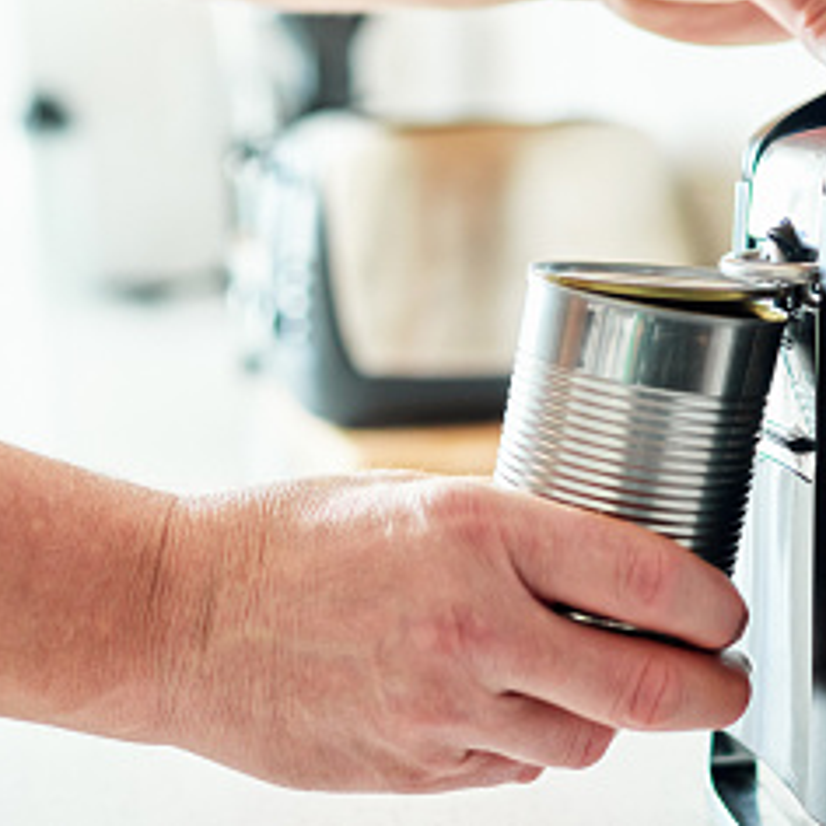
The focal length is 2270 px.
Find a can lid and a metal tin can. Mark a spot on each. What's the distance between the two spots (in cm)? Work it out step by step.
Can lid: pixel (673, 285), depth ≈ 62.8 cm
Metal tin can: pixel (642, 397), depth ≈ 61.3 cm
Difference across the image ≈ 3.2 cm
Depth difference = 62.8 − 61.3 = 1.5 cm
Straight-line distance = √(difference across the image² + depth difference²) = √(3.2² + 1.5²) = 3.5 cm
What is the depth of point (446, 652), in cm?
62.6
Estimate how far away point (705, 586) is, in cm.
62.5
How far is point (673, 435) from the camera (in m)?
0.620
